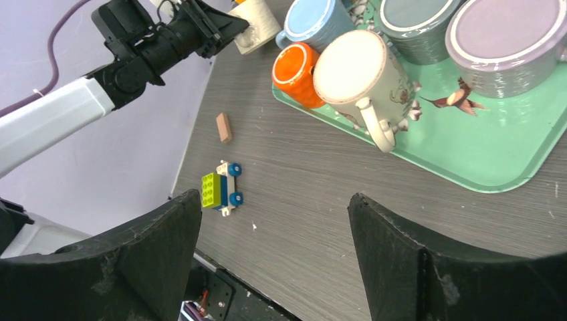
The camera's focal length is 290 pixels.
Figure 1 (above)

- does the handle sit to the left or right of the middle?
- Right.
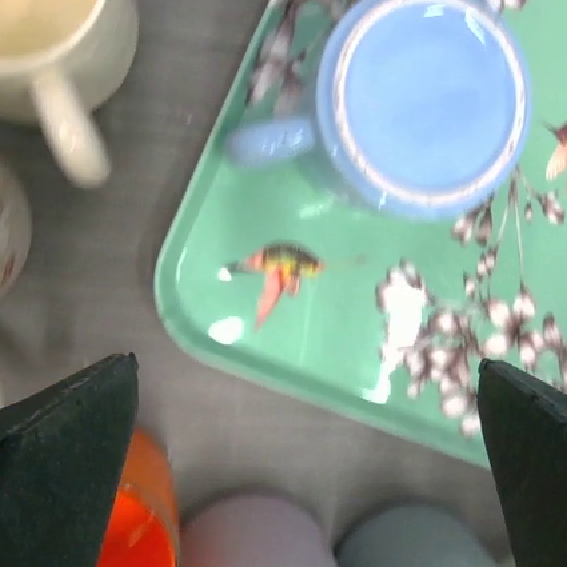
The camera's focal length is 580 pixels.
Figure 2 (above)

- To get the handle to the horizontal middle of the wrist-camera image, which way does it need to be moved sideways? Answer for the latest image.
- Right.
